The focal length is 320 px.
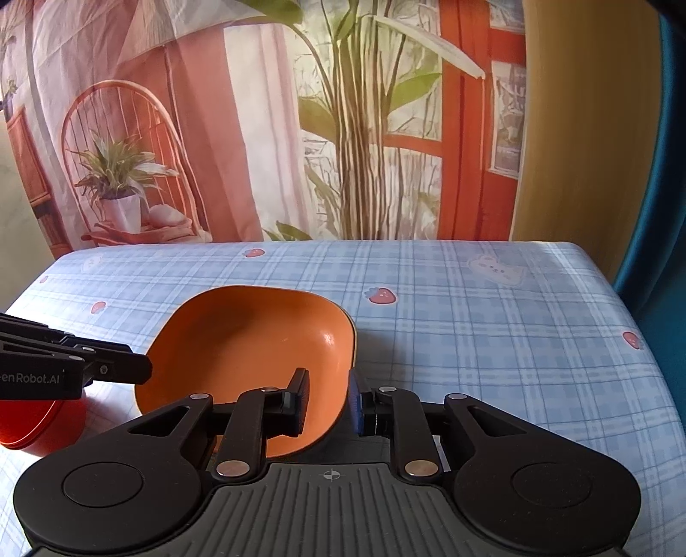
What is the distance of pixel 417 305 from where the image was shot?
293 mm

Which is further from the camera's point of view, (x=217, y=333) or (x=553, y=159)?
(x=553, y=159)

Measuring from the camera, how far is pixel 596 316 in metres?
0.24

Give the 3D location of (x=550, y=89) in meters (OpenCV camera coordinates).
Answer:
(0.277, -0.262, 0.263)

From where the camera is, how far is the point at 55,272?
46.0cm

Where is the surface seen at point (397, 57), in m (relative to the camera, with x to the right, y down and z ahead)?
(0.082, -0.291, 0.299)

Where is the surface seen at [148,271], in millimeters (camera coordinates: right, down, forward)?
(-256, -40, 403)

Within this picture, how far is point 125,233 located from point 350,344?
0.64 metres

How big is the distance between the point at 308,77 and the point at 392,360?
14.34 inches

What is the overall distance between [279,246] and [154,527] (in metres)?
0.40

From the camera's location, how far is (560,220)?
1.217 ft

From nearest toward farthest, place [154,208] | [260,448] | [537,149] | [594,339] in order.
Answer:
[260,448], [594,339], [537,149], [154,208]

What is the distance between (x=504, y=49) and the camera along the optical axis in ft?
0.81

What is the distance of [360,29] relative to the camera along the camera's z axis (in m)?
0.28

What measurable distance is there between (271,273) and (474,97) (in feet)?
1.08

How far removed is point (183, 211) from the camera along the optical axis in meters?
0.55

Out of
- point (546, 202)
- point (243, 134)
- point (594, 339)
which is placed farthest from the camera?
point (243, 134)

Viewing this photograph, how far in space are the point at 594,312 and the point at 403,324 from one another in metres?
0.21

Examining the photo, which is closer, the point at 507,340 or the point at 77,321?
the point at 507,340

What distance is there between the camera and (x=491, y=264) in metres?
0.33

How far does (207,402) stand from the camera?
3.31 inches

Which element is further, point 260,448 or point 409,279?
point 409,279

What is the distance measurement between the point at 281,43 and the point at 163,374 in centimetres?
40.9
